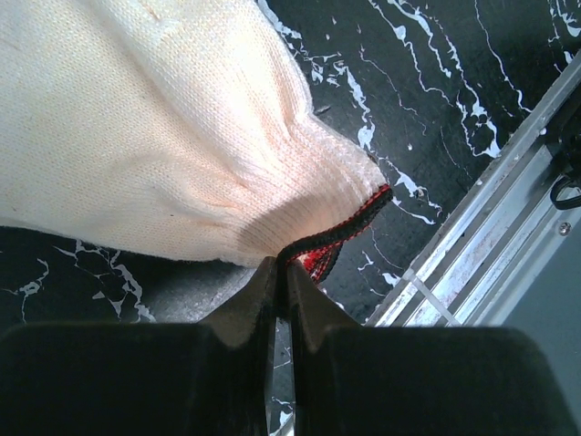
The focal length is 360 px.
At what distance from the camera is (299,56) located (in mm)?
169

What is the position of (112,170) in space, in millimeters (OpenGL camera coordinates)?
(-69, 19, -137)

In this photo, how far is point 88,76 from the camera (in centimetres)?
12.6

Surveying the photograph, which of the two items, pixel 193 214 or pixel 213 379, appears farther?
pixel 193 214

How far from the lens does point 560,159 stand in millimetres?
250

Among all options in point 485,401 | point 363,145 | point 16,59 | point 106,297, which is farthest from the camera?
point 363,145

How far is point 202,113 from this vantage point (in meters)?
0.132

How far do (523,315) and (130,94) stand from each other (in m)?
0.291

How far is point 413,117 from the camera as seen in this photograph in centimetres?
20.0

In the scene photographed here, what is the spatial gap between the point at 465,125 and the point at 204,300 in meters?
0.180

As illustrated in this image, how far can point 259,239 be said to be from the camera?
0.150 metres

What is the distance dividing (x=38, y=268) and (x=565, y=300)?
1.143ft

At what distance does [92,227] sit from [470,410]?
14.7 centimetres

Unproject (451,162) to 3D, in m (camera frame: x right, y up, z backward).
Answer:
(0.096, 0.033, -0.216)

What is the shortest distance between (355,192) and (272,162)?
3.6 cm

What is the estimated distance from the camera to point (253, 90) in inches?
5.44

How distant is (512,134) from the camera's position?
23.1cm

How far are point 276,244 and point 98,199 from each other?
0.073 metres

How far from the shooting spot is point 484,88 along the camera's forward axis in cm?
21.6

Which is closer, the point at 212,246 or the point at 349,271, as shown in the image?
the point at 212,246

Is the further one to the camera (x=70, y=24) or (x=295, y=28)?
(x=295, y=28)

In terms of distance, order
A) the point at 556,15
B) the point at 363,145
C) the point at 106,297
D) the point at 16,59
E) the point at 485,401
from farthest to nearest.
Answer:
the point at 556,15, the point at 363,145, the point at 106,297, the point at 16,59, the point at 485,401

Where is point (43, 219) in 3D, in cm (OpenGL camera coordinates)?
(-9.5, -0.1, -13.5)
